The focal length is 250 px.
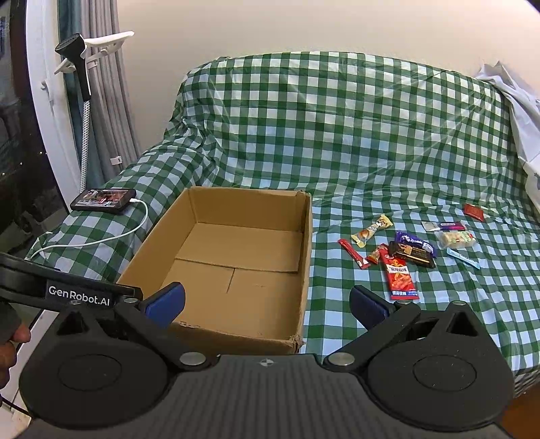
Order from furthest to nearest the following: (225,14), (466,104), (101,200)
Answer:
(225,14) > (466,104) > (101,200)

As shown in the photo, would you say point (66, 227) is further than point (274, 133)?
No

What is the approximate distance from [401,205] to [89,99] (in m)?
1.058

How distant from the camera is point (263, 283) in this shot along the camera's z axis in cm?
45.5

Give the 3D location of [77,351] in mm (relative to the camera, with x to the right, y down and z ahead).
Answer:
(-51, 34, 47)

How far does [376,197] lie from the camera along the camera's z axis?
691 mm

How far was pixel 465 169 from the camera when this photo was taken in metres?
0.640

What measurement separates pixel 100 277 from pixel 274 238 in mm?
364

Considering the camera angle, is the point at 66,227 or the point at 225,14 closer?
the point at 66,227

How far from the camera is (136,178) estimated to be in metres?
0.539

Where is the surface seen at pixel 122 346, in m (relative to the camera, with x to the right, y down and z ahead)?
(-0.039, 0.033, 0.055)

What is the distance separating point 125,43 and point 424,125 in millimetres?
1235

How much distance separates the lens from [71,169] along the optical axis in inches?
35.07

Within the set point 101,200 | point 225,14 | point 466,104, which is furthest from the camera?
point 225,14

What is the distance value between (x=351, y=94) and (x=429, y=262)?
0.519 m

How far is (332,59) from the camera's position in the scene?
24.72 inches

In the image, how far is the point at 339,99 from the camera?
66.9 centimetres

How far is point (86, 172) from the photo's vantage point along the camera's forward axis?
0.712 meters

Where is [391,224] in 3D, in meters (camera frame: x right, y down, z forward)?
(0.313, -0.004, 0.585)

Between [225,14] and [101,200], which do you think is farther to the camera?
[225,14]

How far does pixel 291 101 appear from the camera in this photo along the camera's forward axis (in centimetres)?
69.8

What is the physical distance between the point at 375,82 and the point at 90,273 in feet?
2.804

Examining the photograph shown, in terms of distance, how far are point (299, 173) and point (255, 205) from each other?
273 millimetres
